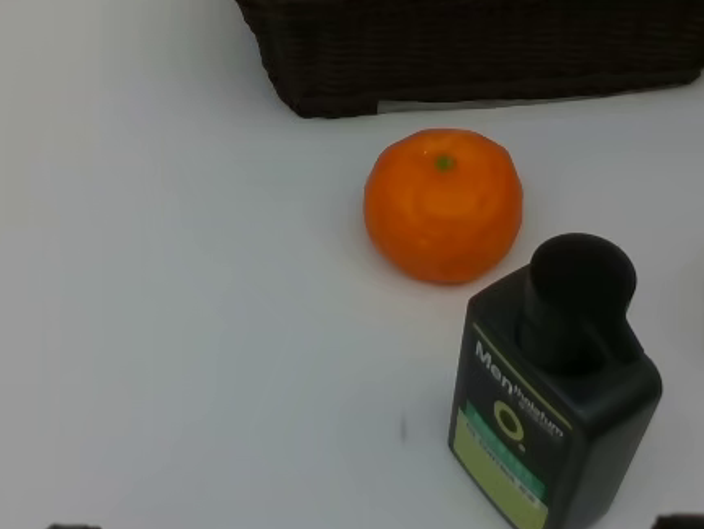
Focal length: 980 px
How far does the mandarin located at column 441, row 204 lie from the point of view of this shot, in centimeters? The depth is 43.8 cm.
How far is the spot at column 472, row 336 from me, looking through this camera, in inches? I'd estimate 13.6 in.
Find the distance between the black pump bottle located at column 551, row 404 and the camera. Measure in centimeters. Looks like 31.7 cm.
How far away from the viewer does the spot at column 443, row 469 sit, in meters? Somewhere near 0.405 m.
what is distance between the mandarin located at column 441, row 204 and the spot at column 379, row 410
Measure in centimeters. Approximately 9.5 cm.
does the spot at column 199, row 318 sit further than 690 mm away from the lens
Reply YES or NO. NO
